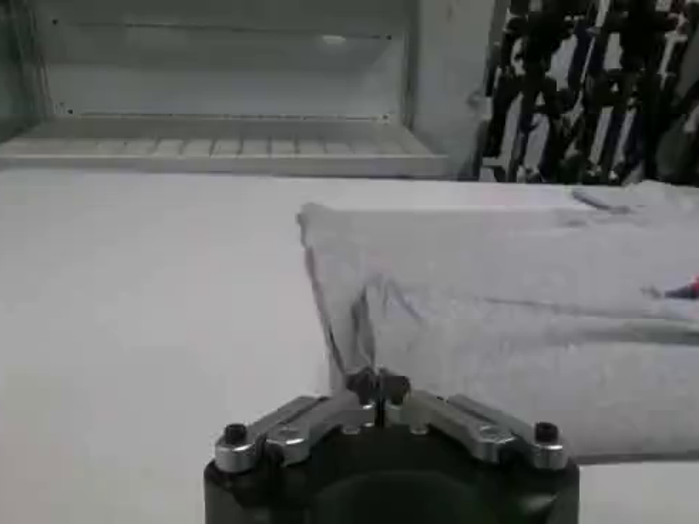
(1) Between the spot at (128, 79) and the spot at (113, 360), which is nearer the lens?
Solution: The spot at (113, 360) is nearer the lens.
(2) Estimate the distance from the camera to the spot at (540, 59).
Solution: That's 107.4 cm.
(3) Which one's nearer, the spot at (315, 114) or the spot at (454, 274)?
Solution: The nearer one is the spot at (454, 274).
(4) Need depth of the spot at (249, 420) from the camera.
Solution: The spot at (249, 420) sits about 23.2 cm away.
(5) Check: the spot at (50, 37) nearer than 250 cm to camera? (Y/N)
Solution: Y.
